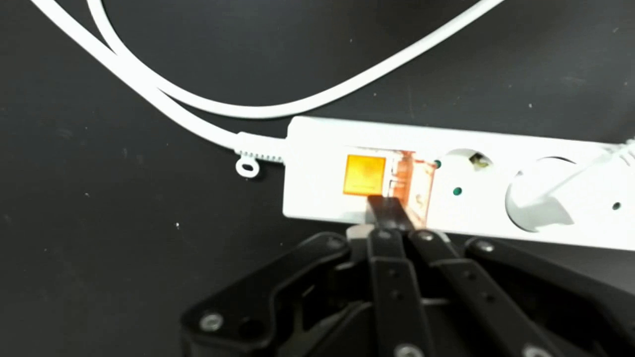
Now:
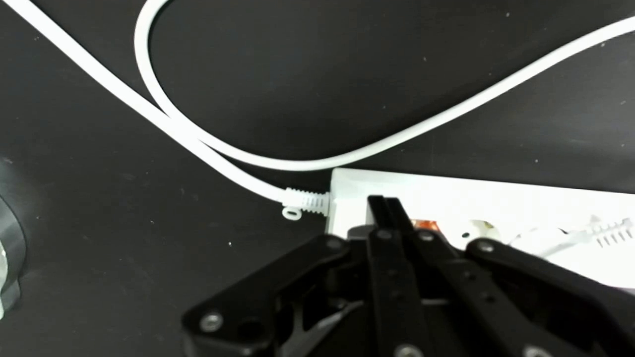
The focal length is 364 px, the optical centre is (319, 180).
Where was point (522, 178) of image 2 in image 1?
[517, 128]
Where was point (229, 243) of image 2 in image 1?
[176, 224]
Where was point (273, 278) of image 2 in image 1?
on the gripper
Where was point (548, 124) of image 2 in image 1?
[536, 58]
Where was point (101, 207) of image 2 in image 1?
[30, 174]
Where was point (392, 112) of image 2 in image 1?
[360, 45]
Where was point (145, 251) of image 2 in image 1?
[76, 237]
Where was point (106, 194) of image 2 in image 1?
[37, 156]
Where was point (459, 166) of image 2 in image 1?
[442, 114]
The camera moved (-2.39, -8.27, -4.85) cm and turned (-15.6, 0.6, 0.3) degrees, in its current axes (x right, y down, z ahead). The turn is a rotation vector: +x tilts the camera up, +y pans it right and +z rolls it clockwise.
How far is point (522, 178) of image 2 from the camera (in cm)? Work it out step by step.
Same point in image 1: (517, 128)
Lens distortion: small
Without the rotation = (517, 128) rotated by (15.6, -0.6, -0.3) degrees = (527, 19)
Disparity in y = 19 − 178 = -159 px
Pixels from centre = 19 − 180 = -161 px
Depth = (focal length × move down − pixels from centre × move ahead) / disparity = (364 × (-8.27) − (-161) × (-4.85)) / (-159) = (-3010.28 − 780.85) / (-159) = -3791.13 / (-159) = 23.8 cm
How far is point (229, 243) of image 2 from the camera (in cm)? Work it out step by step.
Same point in image 1: (176, 224)
Lens distortion: small
Without the rotation = (176, 224) rotated by (15.6, -0.6, -0.3) degrees = (171, 125)
Disparity in y = 125 − 243 = -118 px
Pixels from centre = 125 − 180 = -55 px
Depth = (focal length × move down − pixels from centre × move ahead) / disparity = (364 × (-8.27) − (-55) × (-4.85)) / (-118) = (-3010.28 − 266.75) / (-118) = -3277.03 / (-118) = 27.8 cm
